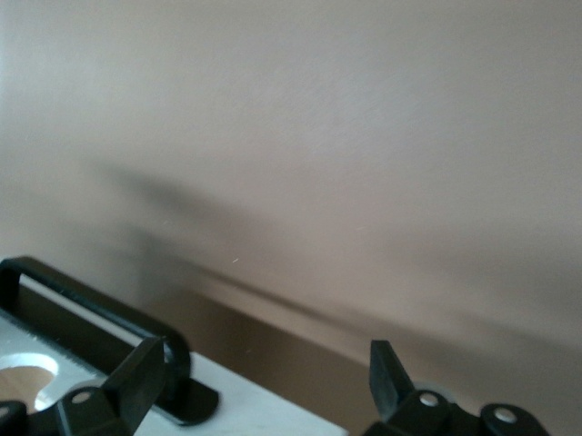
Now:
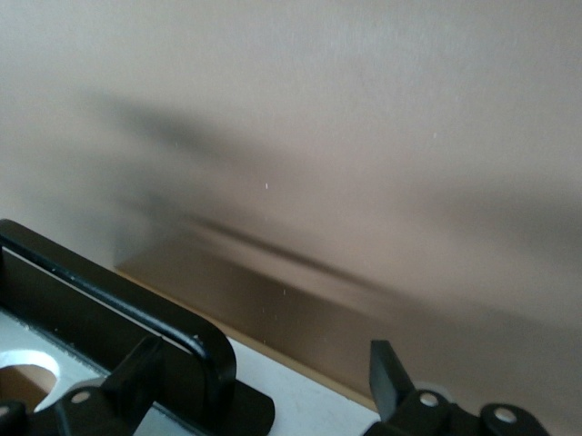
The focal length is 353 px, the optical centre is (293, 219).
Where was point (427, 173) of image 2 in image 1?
[357, 258]
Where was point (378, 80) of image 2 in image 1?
[318, 187]
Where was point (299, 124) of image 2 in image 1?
[261, 216]
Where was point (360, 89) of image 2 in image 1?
[305, 192]
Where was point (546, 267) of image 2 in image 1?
[449, 338]
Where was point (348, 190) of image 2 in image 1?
[298, 269]
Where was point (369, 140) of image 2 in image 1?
[313, 231]
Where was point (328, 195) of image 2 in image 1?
[283, 273]
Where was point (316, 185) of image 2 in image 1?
[274, 264]
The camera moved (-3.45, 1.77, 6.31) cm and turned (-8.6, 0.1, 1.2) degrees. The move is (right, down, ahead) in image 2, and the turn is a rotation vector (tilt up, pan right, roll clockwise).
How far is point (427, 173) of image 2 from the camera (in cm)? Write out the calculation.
In image 1: (357, 258)
Lens distortion: small
Corrected for the turn = (357, 258) rotated by (8.6, -0.1, -1.2) degrees = (356, 204)
Disparity in x = 356 − 427 = -71 px
Pixels from centre = 356 − 293 = 63 px
Depth = (focal length × move right − pixels from centre × move ahead) ÷ disparity = (353 × (-3.45) − 63 × 6.31) ÷ (-71) = (-1217.85 − 397.53) ÷ (-71) = -1615.38 ÷ (-71) = 22.8 cm
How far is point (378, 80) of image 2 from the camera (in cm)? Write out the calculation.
In image 1: (318, 187)
Lens distortion: small
Corrected for the turn = (318, 187) rotated by (8.6, -0.1, -1.2) degrees = (317, 132)
Disparity in x = 317 − 378 = -61 px
Pixels from centre = 317 − 293 = 24 px
Depth = (focal length × move right − pixels from centre × move ahead) ÷ disparity = (353 × (-3.45) − 24 × 6.31) ÷ (-61) = (-1217.85 − 151.44) ÷ (-61) = -1369.29 ÷ (-61) = 22.4 cm
